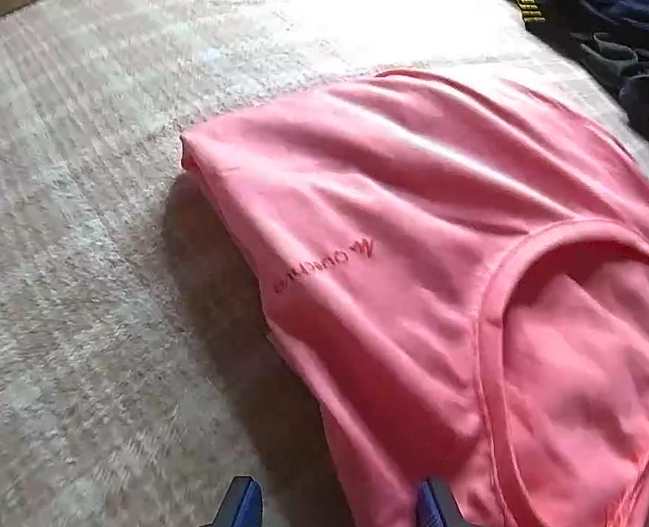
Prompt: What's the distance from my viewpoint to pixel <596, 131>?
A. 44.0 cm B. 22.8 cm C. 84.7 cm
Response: B

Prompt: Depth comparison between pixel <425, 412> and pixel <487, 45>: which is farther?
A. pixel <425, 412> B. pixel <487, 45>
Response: B

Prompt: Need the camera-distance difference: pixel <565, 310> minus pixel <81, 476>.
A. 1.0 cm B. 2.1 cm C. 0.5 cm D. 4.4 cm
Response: D

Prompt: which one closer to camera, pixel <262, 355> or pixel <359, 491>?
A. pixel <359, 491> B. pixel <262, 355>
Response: A

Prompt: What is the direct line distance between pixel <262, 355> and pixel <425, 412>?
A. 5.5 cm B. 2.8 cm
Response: A

